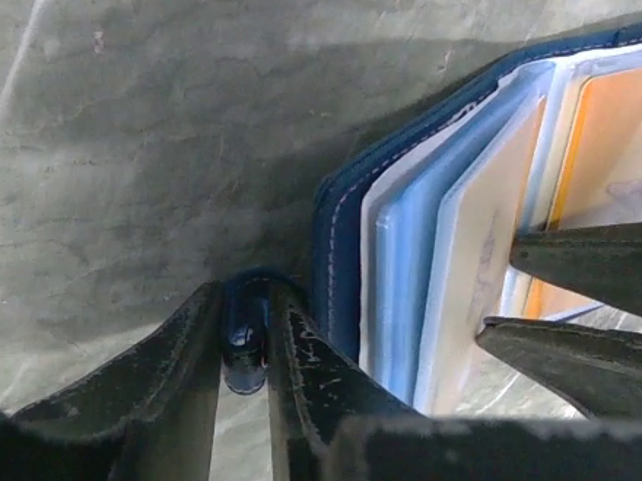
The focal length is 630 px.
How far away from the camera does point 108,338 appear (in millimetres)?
144

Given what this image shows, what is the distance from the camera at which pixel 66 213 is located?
121mm

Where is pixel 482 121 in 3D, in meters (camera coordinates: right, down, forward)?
(0.035, -0.026, 0.141)

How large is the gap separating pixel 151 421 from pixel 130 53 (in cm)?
6.7

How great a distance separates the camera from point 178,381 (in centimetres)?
9.3

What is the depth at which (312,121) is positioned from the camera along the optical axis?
135 millimetres

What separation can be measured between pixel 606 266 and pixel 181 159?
0.364 feet

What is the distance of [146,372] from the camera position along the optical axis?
0.290ft

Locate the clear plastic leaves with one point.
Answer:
[397,260]

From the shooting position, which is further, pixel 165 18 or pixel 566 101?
pixel 566 101

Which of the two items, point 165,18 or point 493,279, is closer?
point 165,18

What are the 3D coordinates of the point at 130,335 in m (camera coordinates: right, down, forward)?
(-0.045, 0.023, 0.147)

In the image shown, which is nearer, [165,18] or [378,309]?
[165,18]

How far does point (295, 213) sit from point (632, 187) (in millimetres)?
102

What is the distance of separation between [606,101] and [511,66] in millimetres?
29

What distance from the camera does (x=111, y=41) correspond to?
0.106 metres

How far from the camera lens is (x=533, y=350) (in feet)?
0.519

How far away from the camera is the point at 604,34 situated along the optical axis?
159 millimetres
